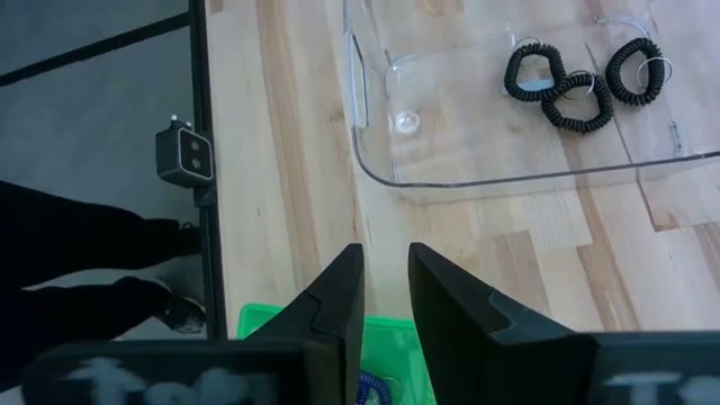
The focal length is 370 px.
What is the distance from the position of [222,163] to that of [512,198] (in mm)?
276

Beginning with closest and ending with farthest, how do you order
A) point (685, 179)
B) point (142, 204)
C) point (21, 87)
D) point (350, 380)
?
1. point (350, 380)
2. point (685, 179)
3. point (142, 204)
4. point (21, 87)

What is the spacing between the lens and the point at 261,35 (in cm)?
39.4

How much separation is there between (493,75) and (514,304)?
0.306 meters

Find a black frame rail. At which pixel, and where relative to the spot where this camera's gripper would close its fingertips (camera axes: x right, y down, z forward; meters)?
(204,129), offset (-0.171, -0.095, 0.274)

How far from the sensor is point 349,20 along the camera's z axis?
26.2 centimetres

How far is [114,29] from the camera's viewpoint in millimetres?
1659

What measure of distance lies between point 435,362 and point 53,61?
2.293m

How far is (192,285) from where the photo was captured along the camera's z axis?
1.269 meters

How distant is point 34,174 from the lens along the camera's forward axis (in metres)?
1.575

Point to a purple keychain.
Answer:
(378, 389)

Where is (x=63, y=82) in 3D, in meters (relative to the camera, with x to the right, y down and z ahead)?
(-1.345, -0.549, 1.659)

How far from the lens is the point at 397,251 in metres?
0.315

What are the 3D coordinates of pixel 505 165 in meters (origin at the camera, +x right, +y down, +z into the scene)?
(0.125, -0.031, 0.310)

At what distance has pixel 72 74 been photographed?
165.7 cm

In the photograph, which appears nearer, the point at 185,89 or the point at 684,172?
the point at 684,172

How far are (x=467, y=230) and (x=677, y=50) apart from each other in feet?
0.743

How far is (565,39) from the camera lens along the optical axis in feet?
1.052

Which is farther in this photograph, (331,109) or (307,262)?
(331,109)
